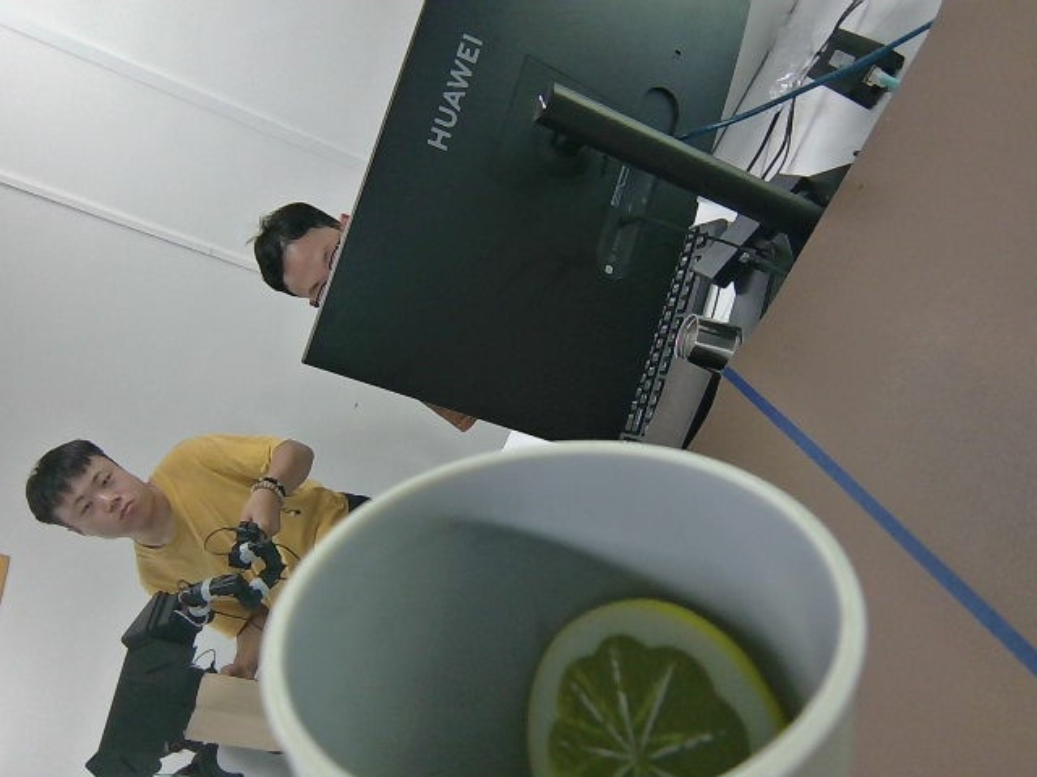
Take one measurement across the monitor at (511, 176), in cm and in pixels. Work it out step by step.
Actual size: about 31.4 cm
Edge pixels: (381, 132), (683, 235)
Apparent size = sqrt((683 - 381)^2 + (235 - 132)^2) = 319 px
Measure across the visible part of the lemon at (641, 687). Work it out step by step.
Actual size: about 4.5 cm
Edge pixels: (533, 687), (767, 687)
Apparent size = 767 - 533 = 234 px
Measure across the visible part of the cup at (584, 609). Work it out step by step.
Actual size: about 9.2 cm
Edge pixels: (274, 609), (864, 609)
Apparent size = 864 - 274 = 590 px
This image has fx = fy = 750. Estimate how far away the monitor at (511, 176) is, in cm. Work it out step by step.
Distance = focal length * actual size / apparent size = 750 * 31.4 / 319 = 73.8 cm
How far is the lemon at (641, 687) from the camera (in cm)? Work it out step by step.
Distance = focal length * actual size / apparent size = 750 * 4.5 / 234 = 14.4 cm
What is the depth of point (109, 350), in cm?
233.6
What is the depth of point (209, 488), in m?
1.891
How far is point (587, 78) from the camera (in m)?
0.710
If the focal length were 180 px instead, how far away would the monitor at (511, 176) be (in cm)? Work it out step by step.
Distance = focal length * actual size / apparent size = 180 * 31.4 / 319 = 17.7 cm
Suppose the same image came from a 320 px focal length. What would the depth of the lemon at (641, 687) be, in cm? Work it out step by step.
Distance = focal length * actual size / apparent size = 320 * 4.5 / 234 = 6.2 cm
